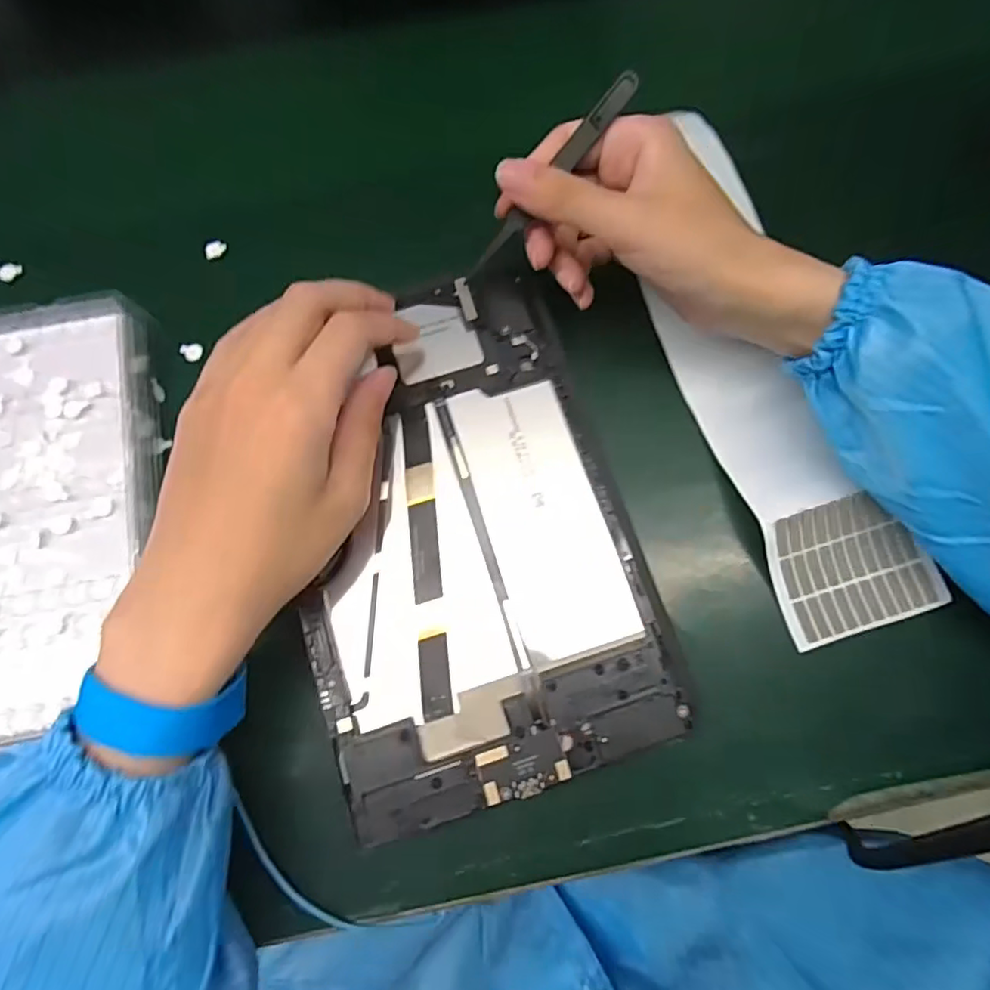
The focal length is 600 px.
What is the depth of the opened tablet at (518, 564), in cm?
27.9
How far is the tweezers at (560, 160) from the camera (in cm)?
27.5
